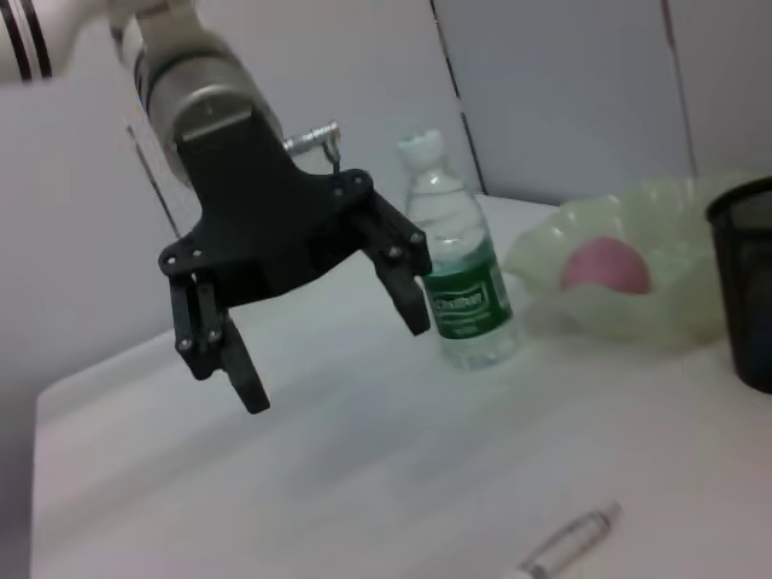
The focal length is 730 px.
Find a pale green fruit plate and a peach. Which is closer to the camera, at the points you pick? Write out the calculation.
Pale green fruit plate: at (664, 223), depth ~ 62.6 cm
Peach: at (602, 263), depth ~ 55.0 cm
Comparison: 55.0 < 62.6
Closer: peach
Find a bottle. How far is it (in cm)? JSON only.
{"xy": [457, 272], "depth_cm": 51.9}
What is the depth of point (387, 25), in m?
0.906
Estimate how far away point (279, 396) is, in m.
0.622
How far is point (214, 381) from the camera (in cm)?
69.8
